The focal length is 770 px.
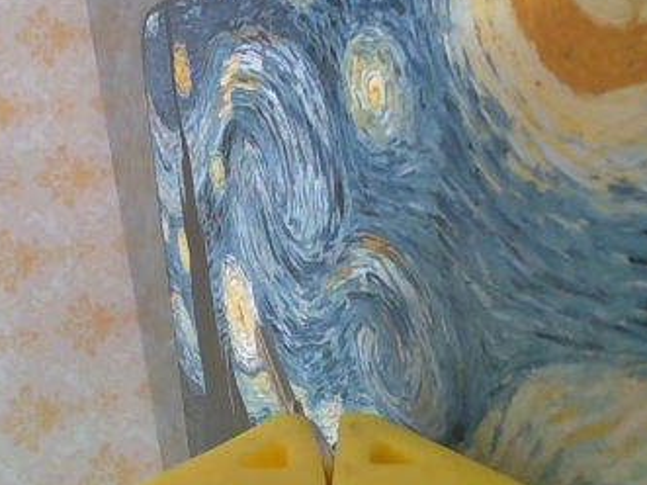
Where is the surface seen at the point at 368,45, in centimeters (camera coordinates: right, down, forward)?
(0.6, -2.5, 9.5)

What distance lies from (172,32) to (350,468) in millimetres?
114

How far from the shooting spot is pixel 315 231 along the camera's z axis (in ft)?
0.38

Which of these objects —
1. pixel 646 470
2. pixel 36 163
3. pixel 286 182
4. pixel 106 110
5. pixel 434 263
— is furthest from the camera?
pixel 36 163

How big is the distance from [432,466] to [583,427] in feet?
0.05

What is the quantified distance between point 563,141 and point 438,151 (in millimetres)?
19

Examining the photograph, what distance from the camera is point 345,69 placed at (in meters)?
0.10

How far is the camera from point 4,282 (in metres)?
0.70

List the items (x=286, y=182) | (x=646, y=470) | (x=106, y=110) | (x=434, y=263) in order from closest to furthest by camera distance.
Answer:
(x=646, y=470), (x=434, y=263), (x=286, y=182), (x=106, y=110)

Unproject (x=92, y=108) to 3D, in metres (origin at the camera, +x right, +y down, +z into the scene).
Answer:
(-0.227, -0.133, 0.746)

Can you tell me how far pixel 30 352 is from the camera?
27.87 inches

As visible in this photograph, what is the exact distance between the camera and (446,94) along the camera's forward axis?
0.08 meters

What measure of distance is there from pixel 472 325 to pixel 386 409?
26 mm

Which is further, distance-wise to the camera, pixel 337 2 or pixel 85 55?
pixel 85 55

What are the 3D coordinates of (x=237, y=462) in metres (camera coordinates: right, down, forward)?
(-0.009, 0.022, 0.081)

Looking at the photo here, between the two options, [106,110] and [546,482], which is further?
[106,110]

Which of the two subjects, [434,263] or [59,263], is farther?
[59,263]

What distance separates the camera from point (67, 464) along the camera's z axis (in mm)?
711

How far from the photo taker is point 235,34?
133 mm

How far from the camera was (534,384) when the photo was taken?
3.04 inches

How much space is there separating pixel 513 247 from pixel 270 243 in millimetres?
63

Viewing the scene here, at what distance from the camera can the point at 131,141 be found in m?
0.59

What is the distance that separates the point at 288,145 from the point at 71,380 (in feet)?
2.15
